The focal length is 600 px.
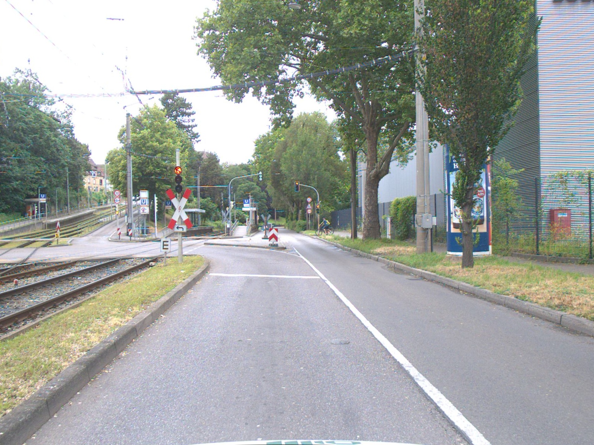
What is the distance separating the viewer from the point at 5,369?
5468mm

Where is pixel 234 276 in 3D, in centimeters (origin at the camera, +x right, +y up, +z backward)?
(-168, -138, -1597)

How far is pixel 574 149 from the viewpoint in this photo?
88.1 ft

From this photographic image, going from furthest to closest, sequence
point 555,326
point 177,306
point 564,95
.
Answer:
point 564,95 > point 177,306 > point 555,326

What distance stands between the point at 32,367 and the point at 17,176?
3182 inches

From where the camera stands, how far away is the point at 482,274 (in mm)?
14764

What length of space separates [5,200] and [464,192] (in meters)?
74.9

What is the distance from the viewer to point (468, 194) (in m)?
15.9

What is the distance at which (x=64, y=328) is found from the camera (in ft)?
24.6

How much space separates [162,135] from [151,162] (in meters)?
4.48

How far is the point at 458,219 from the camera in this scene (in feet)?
62.0

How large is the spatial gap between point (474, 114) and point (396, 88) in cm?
1231

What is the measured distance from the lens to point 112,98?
22.5 m

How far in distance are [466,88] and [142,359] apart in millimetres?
11411

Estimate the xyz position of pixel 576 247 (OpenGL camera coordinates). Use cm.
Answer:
(874, -74, -1897)

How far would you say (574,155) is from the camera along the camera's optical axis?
2682 centimetres

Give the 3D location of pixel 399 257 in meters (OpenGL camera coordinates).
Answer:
(3.75, -1.22, -22.04)

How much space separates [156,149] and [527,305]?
62.6 metres

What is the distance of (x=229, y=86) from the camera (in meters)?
25.4

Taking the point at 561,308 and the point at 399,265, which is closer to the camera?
the point at 561,308

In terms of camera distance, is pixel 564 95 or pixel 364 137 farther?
pixel 364 137

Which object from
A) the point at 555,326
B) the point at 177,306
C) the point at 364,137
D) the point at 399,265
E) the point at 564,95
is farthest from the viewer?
the point at 364,137

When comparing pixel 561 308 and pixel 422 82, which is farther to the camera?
pixel 422 82
